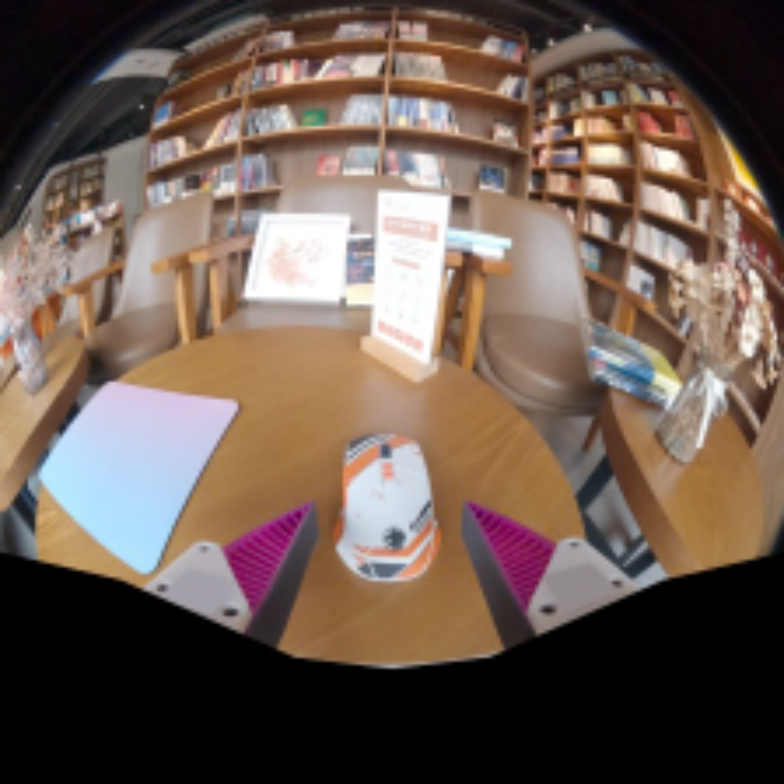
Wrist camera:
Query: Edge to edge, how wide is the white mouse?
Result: Approximately 5.6 cm
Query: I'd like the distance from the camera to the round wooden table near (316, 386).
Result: Approximately 33.8 cm
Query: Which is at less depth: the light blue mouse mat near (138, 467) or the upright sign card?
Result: The light blue mouse mat
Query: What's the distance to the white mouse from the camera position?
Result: Approximately 18.2 cm
